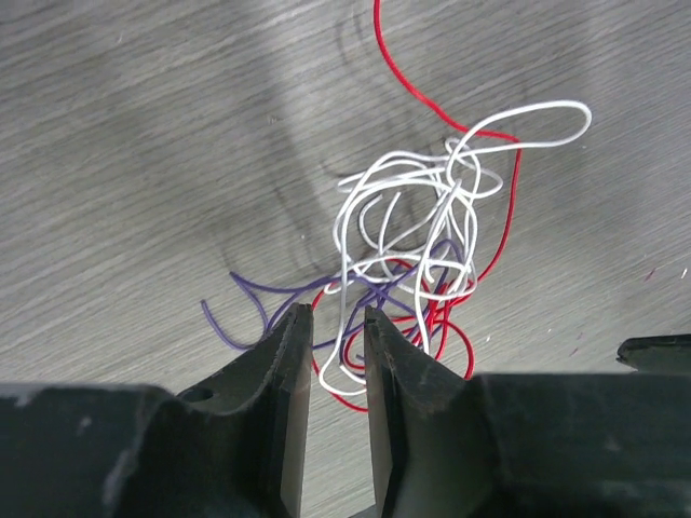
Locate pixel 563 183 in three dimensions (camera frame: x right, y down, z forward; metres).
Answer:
(0.111, -0.040, 0.216)

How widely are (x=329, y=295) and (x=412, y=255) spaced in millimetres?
45

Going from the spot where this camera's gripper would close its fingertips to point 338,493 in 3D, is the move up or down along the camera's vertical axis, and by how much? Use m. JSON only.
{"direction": "down", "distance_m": 0.150}

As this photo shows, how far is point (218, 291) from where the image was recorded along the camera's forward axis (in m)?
0.186

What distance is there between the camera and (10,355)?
0.171 m

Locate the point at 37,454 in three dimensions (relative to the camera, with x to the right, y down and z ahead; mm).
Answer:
(-22, 14, 30)

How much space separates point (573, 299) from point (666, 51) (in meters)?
0.144

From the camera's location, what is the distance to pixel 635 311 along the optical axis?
30.2 centimetres

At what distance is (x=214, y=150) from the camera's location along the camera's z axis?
0.506 feet

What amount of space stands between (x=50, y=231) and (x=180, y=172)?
0.167ft

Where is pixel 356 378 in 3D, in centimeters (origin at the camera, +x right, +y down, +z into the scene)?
(0.6, 6.6, 23.9)

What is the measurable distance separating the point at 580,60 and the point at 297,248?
0.148 m

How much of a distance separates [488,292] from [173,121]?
0.183 meters

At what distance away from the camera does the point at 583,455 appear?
31 millimetres

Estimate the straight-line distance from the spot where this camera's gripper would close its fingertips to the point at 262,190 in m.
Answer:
0.058

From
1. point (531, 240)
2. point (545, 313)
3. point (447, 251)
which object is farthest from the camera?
point (545, 313)

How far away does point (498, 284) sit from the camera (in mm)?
241

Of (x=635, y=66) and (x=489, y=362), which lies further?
(x=489, y=362)

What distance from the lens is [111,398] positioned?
33 millimetres

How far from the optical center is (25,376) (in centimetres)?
17.7

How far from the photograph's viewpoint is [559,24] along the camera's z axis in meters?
0.170

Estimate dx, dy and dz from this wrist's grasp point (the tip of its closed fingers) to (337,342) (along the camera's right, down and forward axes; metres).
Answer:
(-0.001, 0.024, 0.070)

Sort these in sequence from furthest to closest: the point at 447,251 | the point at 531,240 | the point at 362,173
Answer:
1. the point at 531,240
2. the point at 447,251
3. the point at 362,173

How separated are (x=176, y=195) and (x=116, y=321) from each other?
6.3 centimetres

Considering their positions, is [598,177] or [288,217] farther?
[598,177]

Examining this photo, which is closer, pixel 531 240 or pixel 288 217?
pixel 288 217

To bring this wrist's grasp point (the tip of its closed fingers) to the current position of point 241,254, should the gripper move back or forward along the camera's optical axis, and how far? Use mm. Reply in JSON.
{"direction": "forward", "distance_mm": 30}
